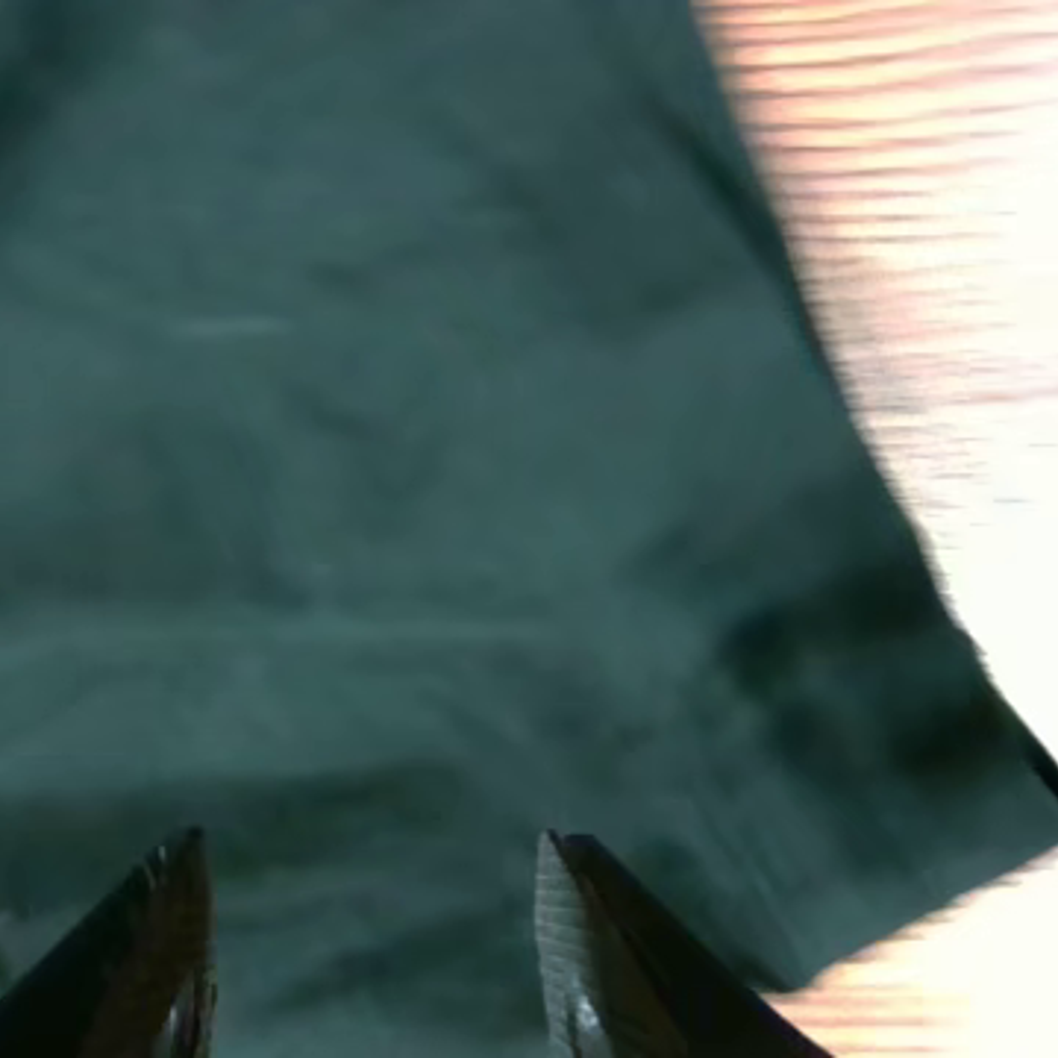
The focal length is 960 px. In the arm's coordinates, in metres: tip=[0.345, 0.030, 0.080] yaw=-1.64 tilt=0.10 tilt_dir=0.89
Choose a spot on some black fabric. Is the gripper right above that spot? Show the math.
Black fabric: at (160, 439)
Going straight down, the gripper lands at: (440, 539)
Gap right in the picture ≈ -0.052 m
Gap up in the picture ≈ 0.016 m
Picture right, in the arm's axes = (cos(yaw), sin(yaw)) = (cos(-1.64), sin(-1.64)) = (-0.069, -0.998)
Picture up, in the arm's axes = (-sin(yaw), cos(yaw)) = (0.998, -0.069)
Move = gap right × picture right + gap up × picture up = -0.052 × (-0.069, -0.998) + 0.016 × (0.998, -0.069) = (0.020, 0.051) m
New position = tip + move = (0.345, 0.030) + (0.020, 0.051) = (0.365, 0.081) m
Distance to move = √(0.020² + 0.051²) = 0.055 m
Lined up (within 0.02 m)? 0.055 ≥ 0.02, so no
